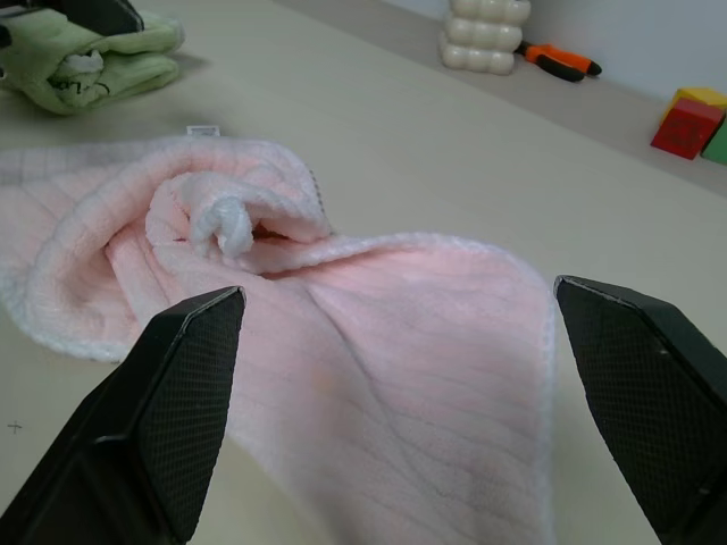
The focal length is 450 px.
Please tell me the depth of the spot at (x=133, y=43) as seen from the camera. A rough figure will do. Approximately 376 millimeters.
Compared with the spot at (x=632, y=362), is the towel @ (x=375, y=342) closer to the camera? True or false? False
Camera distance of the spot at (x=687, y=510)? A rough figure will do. It's 62 millimeters away.
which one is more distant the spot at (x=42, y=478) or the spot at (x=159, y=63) My answer is the spot at (x=159, y=63).
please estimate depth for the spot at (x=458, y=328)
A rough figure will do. About 220 millimeters.
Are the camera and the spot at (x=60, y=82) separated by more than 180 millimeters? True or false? True
